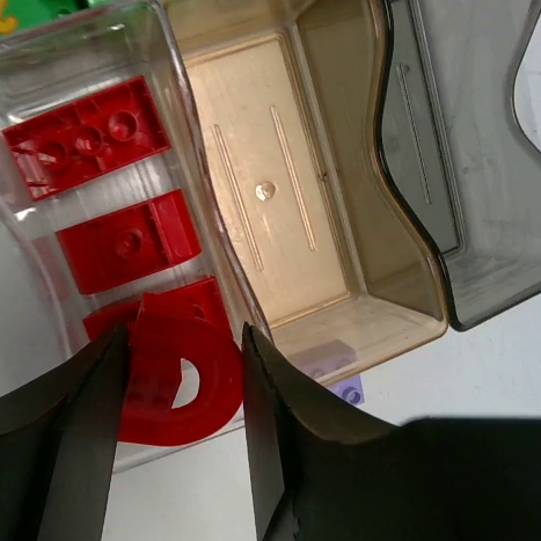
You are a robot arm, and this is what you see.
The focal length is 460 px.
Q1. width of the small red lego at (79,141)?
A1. 3.2 cm.

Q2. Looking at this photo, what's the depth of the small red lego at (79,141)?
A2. 19.3 cm.

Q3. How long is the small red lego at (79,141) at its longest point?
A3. 6.3 cm.

